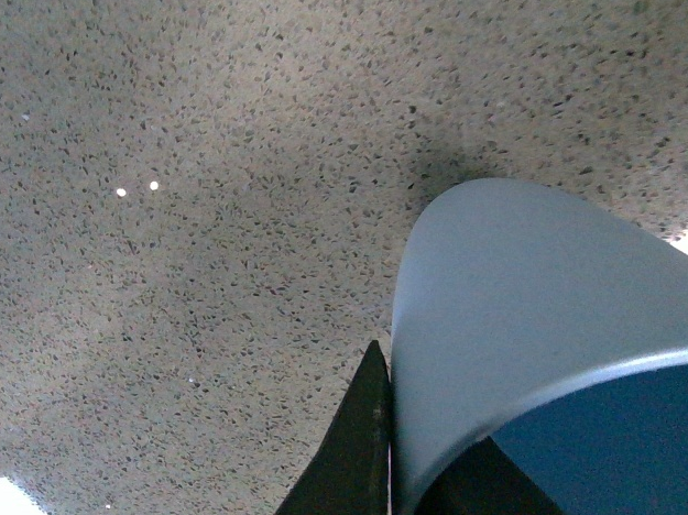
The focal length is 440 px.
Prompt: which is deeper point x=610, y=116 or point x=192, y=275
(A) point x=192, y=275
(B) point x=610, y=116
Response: A

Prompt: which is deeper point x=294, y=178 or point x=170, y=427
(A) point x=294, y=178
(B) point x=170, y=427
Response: B

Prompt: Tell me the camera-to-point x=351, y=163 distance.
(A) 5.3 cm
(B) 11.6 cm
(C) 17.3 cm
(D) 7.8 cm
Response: C

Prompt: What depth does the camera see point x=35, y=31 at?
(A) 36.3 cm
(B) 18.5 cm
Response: B

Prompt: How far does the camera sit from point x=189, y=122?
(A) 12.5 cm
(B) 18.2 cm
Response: B

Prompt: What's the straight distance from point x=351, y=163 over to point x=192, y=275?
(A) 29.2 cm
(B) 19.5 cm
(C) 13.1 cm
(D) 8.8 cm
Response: D

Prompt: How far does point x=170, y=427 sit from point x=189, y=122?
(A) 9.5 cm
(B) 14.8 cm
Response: B

